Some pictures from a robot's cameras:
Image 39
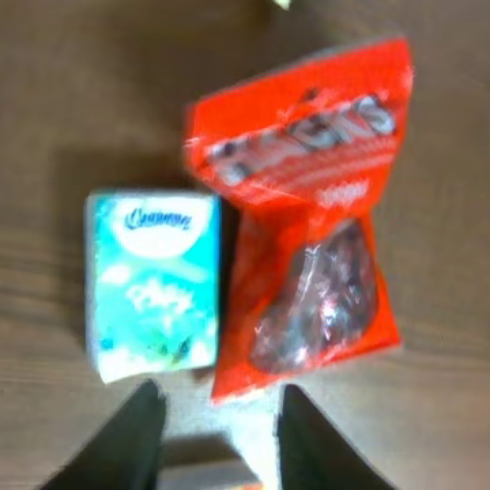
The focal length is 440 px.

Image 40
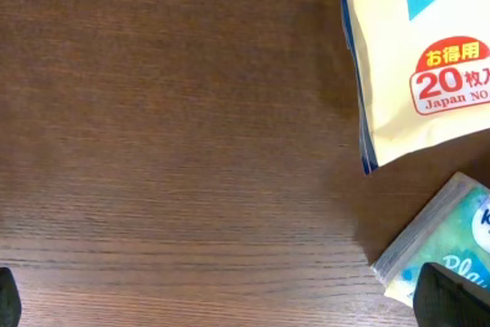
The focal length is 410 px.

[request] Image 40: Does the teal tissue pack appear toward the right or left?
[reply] Right.
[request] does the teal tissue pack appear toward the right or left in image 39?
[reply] Left.
